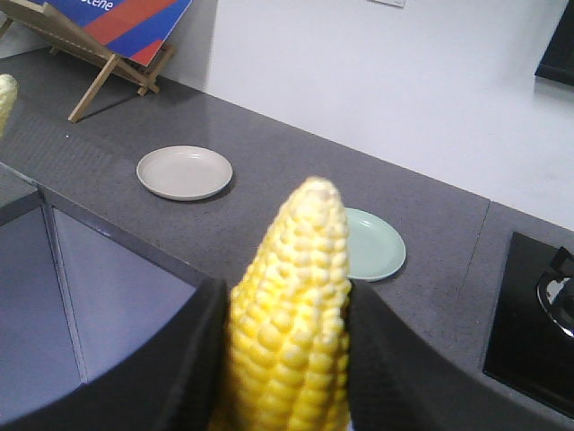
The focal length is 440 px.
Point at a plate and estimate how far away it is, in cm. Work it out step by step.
Pixel: (182, 172)
Edge pixels: (136, 173), (231, 173)
Size in pixels = 231 - 136 = 95 px
Actual size ≈ 19.7 cm
Distance = focal length × actual size / size in pixels = 440 × 19.7 / 95 = 91.2 cm
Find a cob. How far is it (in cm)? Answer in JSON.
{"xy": [283, 382], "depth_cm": 9.8}
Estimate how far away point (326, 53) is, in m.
1.10
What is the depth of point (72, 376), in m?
1.23
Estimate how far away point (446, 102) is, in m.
1.01
